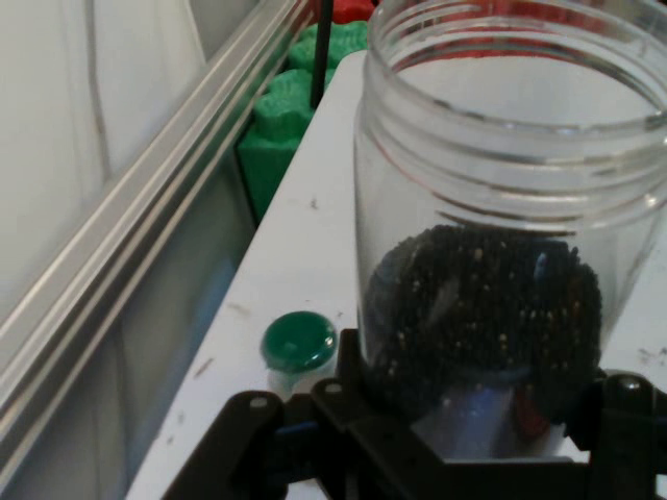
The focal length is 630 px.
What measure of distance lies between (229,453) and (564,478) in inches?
2.25

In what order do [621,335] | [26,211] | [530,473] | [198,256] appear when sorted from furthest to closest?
[198,256] → [26,211] → [621,335] → [530,473]

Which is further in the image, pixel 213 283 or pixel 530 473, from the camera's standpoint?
pixel 213 283

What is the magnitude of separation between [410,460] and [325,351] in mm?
188

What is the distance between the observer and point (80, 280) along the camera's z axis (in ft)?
1.679

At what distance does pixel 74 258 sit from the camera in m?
0.533

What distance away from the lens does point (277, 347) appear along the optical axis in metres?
0.293

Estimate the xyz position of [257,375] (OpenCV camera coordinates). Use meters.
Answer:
(-0.049, 0.082, 0.412)

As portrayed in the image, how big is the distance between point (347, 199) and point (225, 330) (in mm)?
166

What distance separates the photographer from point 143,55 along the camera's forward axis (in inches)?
27.45

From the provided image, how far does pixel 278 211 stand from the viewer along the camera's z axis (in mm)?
541

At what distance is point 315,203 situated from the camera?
21.42 inches

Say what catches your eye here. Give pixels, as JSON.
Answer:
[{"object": "jar", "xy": [499, 259]}]

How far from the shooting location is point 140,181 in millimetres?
615

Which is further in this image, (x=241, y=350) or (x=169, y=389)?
(x=169, y=389)

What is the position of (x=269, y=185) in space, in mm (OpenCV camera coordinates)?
(-87, -87, 854)

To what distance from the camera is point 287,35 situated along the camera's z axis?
0.926 m

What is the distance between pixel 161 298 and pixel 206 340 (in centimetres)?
33.0
